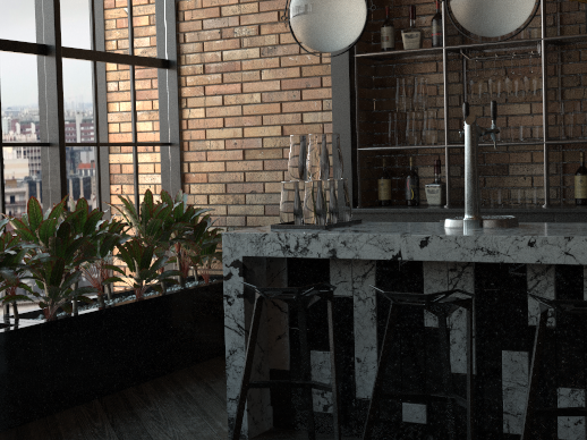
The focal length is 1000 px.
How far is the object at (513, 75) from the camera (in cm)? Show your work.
Endpoints: (514, 51), (512, 97)
Real span ≈ 25.8 cm
Apparent span = √((514 - 512)² + (97 - 51)²) = 46 px
Distance = focal length · real span / apparent span = 1000 · 25.8 / 46 = 560.9 cm
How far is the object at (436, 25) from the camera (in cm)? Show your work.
Endpoints: (437, 0), (436, 47)
Real span ≈ 29.4 cm
Apparent span = √((437 - 436)² + (47 - 0)²) = 47 px
Distance = focal length · real span / apparent span = 1000 · 29.4 / 47 = 625.5 cm
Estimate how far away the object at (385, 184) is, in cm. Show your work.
Endpoints: (384, 156), (384, 206)
Real span ≈ 30.5 cm
Apparent span = 206 - 156 = 50 px
Distance = focal length · real span / apparent span = 1000 · 30.5 / 50 = 610.0 cm
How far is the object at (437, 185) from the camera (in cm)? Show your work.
Endpoints: (437, 157), (436, 206)
Real span ≈ 29.8 cm
Apparent span = √((437 - 436)² + (206 - 157)²) = 49 px
Distance = focal length · real span / apparent span = 1000 · 29.8 / 49 = 608.2 cm
